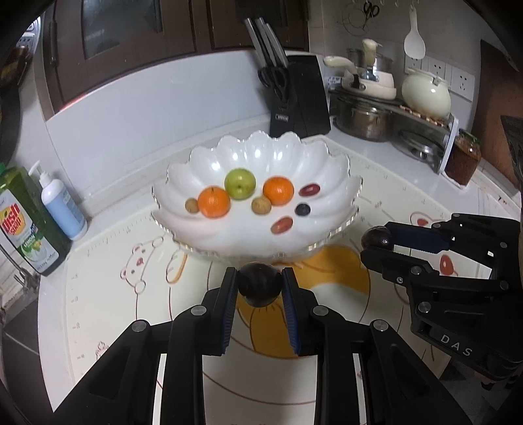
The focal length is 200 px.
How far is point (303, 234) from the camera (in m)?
0.251
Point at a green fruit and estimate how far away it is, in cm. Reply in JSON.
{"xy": [239, 183], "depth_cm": 28.8}
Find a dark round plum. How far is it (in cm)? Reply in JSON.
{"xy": [260, 284], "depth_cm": 10.7}
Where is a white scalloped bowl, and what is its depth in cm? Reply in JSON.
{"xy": [183, 196], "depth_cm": 29.9}
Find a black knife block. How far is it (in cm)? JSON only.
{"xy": [299, 98], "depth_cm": 38.4}
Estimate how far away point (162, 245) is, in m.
0.272
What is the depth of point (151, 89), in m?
0.297
